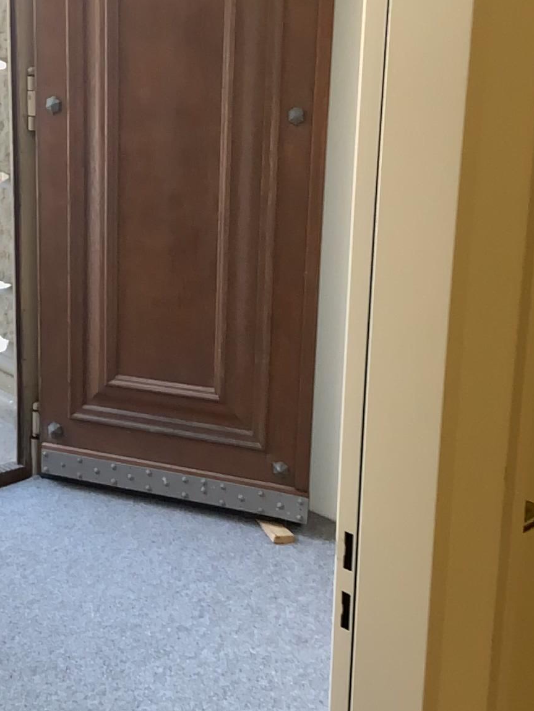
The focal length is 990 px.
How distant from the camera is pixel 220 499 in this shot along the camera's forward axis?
374cm

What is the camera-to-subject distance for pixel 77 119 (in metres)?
3.62

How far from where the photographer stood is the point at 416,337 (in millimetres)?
1108

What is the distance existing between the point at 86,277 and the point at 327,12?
132 centimetres

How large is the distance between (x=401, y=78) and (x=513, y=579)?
829 millimetres

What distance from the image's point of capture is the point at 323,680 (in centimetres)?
261

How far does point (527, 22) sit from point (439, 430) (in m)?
0.46

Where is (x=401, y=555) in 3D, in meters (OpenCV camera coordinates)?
(0.16, 0.23, 1.18)

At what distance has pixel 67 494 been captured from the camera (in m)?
3.94

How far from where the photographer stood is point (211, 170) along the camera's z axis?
346cm

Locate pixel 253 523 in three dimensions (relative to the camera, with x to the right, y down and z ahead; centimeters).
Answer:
(-5, 62, 372)

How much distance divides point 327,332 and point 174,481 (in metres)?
0.88

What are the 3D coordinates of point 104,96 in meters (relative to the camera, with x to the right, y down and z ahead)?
(-0.59, -0.94, 3.52)

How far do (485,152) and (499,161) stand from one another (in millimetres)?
25

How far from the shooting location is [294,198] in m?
3.39

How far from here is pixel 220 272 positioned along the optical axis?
11.6 ft

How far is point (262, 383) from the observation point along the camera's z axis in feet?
11.8

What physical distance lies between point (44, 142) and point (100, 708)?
2.11 metres
